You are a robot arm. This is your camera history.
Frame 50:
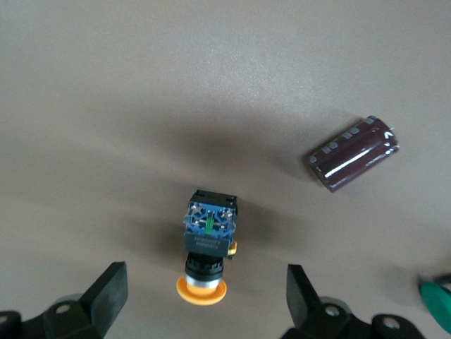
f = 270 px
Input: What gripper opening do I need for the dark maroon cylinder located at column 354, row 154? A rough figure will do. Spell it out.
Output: three centimetres
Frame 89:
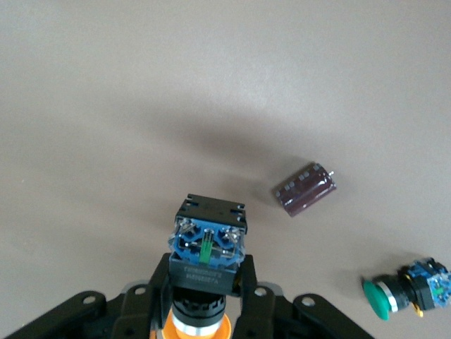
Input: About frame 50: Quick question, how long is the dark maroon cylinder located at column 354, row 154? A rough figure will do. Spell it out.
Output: five centimetres
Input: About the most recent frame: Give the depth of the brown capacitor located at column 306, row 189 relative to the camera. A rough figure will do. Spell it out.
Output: twenty-five centimetres
